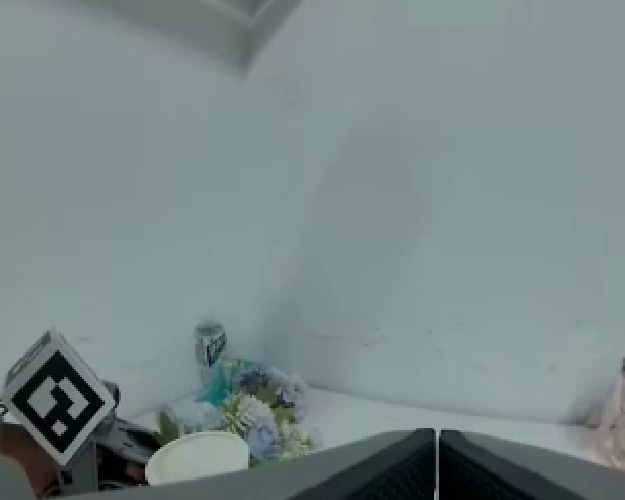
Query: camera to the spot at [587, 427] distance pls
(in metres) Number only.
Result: 0.31
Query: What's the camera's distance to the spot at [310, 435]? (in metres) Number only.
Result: 0.51
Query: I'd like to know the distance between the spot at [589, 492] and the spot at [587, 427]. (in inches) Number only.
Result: 20
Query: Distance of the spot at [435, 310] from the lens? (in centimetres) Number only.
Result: 52
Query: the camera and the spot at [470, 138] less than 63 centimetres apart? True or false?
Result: true
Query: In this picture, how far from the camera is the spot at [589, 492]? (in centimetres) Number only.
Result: 4
